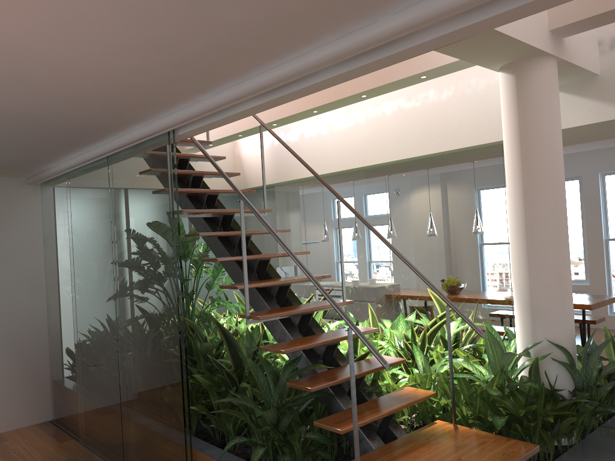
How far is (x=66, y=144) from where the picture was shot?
12.0ft

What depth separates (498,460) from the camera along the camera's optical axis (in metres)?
2.45

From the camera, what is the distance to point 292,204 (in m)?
6.15

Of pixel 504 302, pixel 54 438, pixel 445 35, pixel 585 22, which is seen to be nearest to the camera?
pixel 445 35

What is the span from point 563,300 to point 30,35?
2.92 metres

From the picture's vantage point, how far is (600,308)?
8.00 meters

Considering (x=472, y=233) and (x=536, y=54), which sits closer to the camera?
(x=536, y=54)

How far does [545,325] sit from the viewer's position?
306 cm

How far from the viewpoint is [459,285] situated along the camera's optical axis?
14.9 feet

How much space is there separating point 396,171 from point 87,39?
353 centimetres

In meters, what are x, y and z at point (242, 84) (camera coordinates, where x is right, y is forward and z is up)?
(-0.29, 2.41, 0.66)

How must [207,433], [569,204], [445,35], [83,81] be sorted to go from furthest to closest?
[569,204]
[207,433]
[83,81]
[445,35]

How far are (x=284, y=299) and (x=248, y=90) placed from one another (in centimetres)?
153

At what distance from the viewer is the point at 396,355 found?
410 cm

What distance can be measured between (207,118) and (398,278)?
274cm

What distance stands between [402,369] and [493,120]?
6.71ft

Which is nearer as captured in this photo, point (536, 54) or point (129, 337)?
point (536, 54)

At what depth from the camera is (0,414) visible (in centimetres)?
486

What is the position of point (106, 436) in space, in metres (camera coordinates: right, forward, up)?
(-1.53, 4.04, -1.56)

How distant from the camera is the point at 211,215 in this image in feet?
12.5

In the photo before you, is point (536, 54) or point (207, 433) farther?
point (207, 433)

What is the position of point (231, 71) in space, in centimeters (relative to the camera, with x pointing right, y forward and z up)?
(-33, 231, 69)

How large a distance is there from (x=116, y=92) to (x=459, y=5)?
163 centimetres
